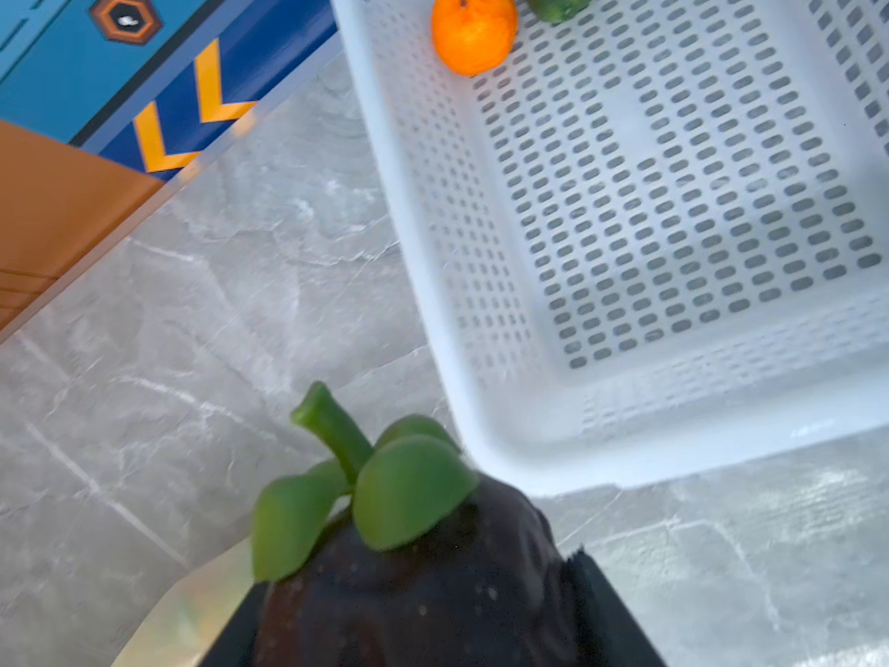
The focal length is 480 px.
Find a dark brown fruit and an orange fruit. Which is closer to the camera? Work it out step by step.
Dark brown fruit: pixel (419, 644), depth ~ 6.2 cm
Orange fruit: pixel (476, 6), depth ~ 30.7 cm
Comparison: 6.2 < 30.7
Closer to the camera: dark brown fruit
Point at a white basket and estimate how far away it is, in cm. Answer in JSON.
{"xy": [764, 218], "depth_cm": 27.2}
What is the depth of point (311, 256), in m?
0.406
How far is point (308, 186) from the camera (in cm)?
41.3
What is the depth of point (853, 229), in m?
0.256
